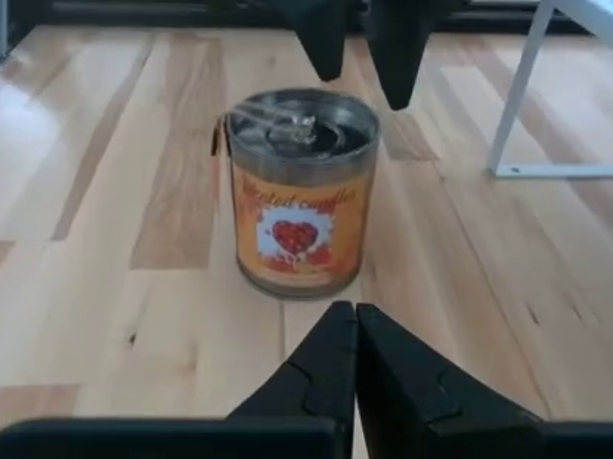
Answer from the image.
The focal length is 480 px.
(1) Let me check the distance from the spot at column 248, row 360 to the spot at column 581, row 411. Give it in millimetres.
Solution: ~157 millimetres
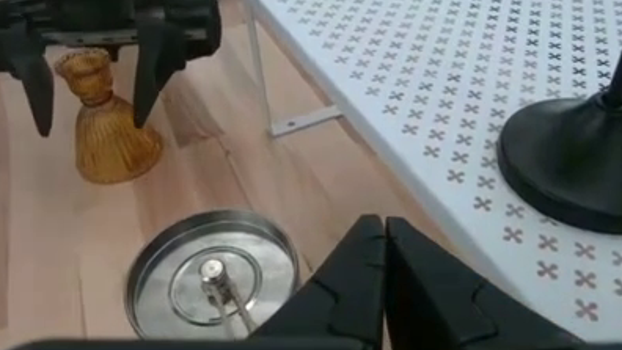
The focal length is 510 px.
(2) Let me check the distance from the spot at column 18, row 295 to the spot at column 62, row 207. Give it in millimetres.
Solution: ~76 millimetres
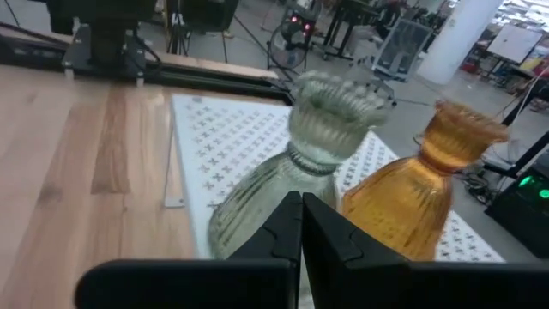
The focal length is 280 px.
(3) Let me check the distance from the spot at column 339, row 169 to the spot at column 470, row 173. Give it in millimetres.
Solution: ~3205 millimetres
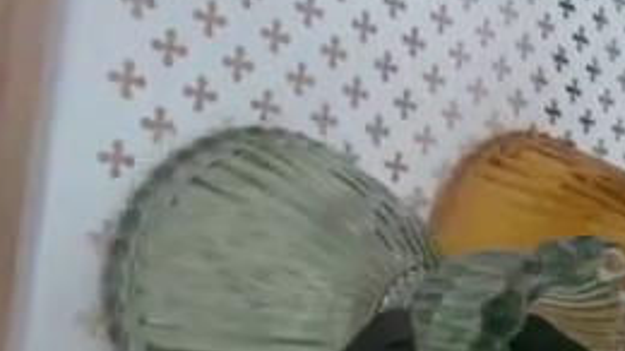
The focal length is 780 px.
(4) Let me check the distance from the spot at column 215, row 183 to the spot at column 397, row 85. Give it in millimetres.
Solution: ~62 millimetres
